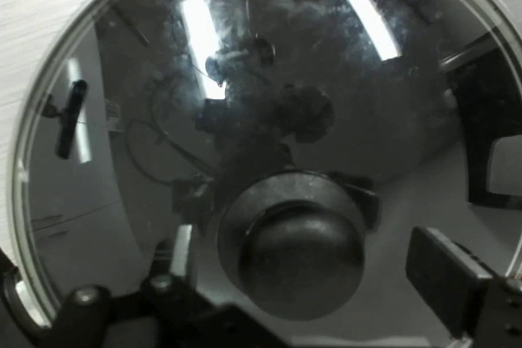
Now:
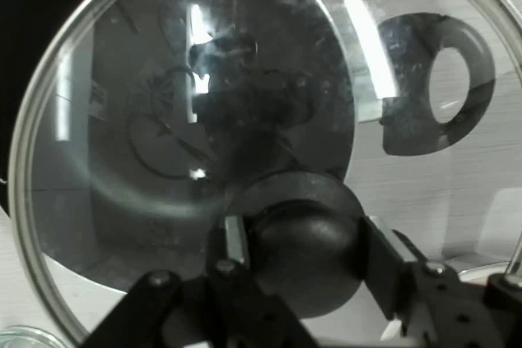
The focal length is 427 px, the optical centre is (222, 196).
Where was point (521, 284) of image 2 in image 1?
on the gripper
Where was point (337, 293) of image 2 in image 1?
moved
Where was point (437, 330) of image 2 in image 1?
on the gripper
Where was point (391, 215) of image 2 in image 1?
out of view
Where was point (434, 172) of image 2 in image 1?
out of view
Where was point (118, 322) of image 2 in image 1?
on the gripper
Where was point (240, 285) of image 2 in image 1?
on the gripper
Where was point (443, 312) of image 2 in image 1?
on the gripper
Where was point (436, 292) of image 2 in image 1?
on the gripper
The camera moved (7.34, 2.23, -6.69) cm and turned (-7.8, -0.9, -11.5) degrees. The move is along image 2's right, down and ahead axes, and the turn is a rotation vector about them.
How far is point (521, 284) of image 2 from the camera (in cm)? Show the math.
Same point in image 1: it moves with the camera, so can't triangulate
Estimated depth ≈ 11.6 cm
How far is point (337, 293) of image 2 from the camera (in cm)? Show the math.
Same point in image 1: it moved, so can't triangulate
Estimated depth ≈ 15.2 cm
